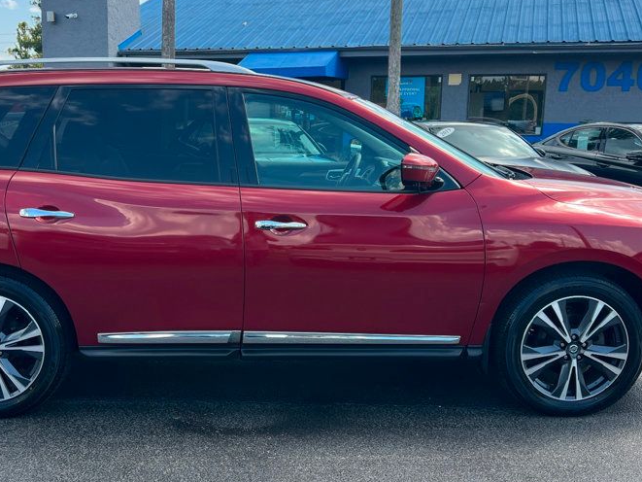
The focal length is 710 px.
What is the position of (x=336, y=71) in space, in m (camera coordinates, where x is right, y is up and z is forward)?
(0.41, 4.59, 19.39)

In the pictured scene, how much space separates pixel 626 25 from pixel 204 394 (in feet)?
57.5

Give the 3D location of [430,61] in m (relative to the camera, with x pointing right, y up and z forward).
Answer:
(2.99, 4.91, 19.82)

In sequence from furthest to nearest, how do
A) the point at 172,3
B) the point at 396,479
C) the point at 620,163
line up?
the point at 172,3 → the point at 620,163 → the point at 396,479

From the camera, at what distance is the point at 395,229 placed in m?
3.55

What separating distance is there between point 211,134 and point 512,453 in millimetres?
2150

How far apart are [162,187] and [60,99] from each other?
74 centimetres

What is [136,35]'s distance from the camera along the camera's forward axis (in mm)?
22412

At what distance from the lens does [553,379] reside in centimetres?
389

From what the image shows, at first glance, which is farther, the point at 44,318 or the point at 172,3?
the point at 172,3

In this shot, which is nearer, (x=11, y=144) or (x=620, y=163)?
(x=11, y=144)

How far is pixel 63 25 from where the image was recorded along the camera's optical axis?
21.1m

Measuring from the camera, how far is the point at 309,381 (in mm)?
4320

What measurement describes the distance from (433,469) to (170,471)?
119cm

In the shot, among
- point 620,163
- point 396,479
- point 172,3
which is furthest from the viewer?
point 172,3

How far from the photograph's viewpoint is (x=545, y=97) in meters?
19.3

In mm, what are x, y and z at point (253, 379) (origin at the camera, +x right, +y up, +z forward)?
(-414, -840, 4309)

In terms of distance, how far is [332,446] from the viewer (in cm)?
346

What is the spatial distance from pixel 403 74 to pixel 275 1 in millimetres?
5926

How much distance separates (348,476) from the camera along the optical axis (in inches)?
125

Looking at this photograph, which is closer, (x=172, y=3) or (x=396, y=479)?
(x=396, y=479)

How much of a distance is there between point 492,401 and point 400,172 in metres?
1.43

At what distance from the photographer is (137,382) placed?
13.9ft
